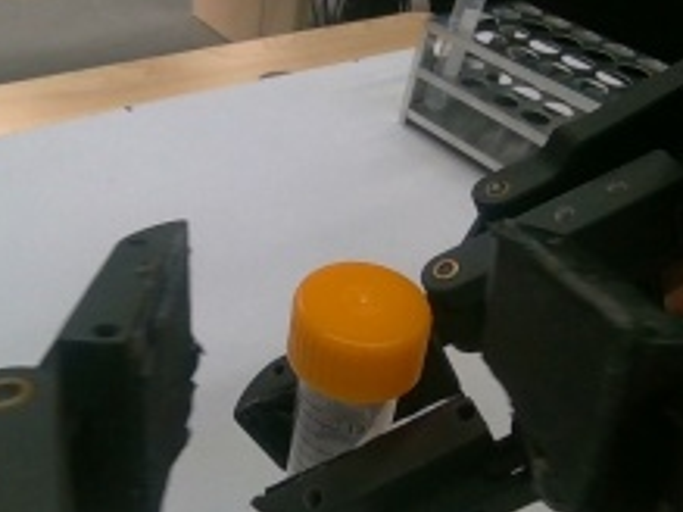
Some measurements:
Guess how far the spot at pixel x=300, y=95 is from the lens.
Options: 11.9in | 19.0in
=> 19.0in
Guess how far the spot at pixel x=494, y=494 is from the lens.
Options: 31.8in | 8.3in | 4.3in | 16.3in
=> 4.3in
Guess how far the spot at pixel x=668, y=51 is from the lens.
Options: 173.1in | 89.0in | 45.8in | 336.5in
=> 45.8in
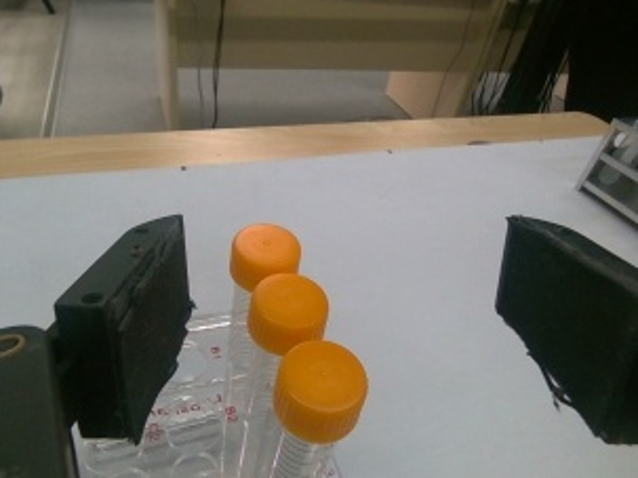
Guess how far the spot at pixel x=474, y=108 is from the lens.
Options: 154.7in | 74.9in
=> 74.9in
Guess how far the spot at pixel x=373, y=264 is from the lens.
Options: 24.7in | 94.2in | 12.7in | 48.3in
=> 12.7in
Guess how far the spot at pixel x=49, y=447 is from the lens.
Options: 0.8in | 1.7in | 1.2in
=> 1.7in
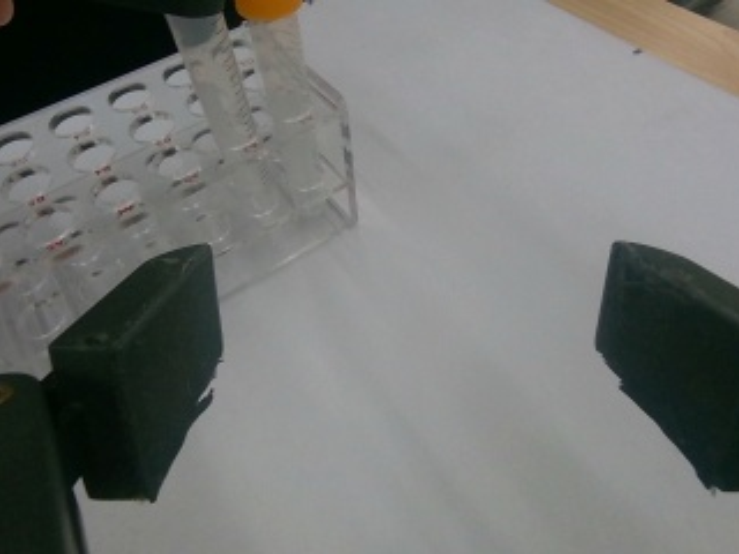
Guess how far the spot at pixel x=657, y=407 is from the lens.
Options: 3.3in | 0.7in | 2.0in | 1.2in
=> 3.3in
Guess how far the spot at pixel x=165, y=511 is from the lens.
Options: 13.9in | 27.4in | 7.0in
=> 7.0in
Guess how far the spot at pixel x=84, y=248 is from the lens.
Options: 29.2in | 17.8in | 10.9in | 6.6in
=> 6.6in
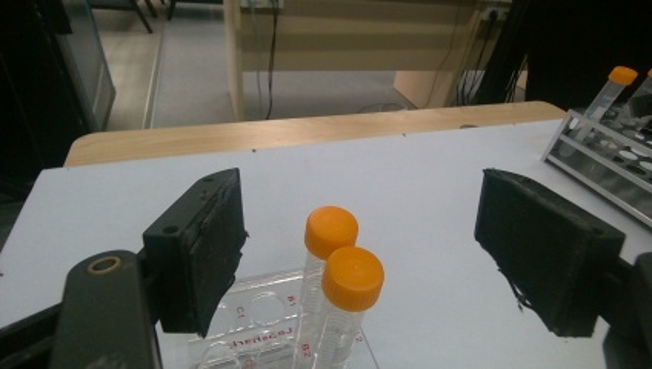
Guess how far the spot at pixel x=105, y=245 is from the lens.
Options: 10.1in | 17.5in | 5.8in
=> 10.1in
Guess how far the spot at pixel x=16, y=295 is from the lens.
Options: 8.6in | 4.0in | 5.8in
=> 8.6in
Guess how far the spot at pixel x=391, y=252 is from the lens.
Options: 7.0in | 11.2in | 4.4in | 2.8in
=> 11.2in
